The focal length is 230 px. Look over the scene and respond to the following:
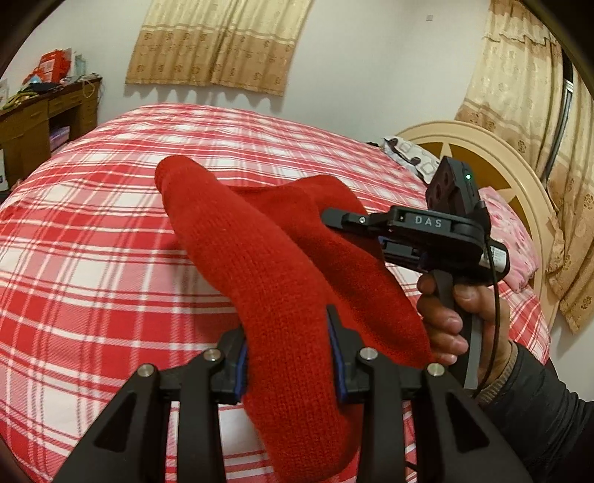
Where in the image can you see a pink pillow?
[508, 230]

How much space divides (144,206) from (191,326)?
224 mm

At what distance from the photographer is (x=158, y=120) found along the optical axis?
64.7 cm

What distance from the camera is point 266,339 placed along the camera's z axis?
8.6 cm

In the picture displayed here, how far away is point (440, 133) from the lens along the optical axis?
1.206 m

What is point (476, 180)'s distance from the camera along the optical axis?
992 mm

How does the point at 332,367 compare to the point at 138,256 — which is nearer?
the point at 332,367

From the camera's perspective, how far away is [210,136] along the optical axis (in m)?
0.615

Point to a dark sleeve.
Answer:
(538,420)

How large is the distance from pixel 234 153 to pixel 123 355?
0.524 metres

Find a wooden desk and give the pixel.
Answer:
(33,123)

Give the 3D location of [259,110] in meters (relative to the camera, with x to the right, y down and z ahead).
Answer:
(-0.292, -1.358, 1.834)

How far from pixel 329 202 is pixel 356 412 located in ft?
0.624

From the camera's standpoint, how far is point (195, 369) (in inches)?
2.59

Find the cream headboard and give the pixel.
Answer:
(482,149)

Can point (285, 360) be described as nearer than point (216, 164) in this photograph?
Yes

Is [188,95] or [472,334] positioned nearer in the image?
[472,334]

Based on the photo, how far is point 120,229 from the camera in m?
0.254

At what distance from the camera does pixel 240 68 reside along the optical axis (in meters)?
1.451

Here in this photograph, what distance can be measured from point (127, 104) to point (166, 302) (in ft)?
7.717

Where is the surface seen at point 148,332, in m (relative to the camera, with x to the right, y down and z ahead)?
(-0.137, 0.075, 0.179)

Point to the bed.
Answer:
(93, 242)

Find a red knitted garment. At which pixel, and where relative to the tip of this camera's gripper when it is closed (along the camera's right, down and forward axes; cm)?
(267, 268), offset (-1.0, -2.8, -2.9)
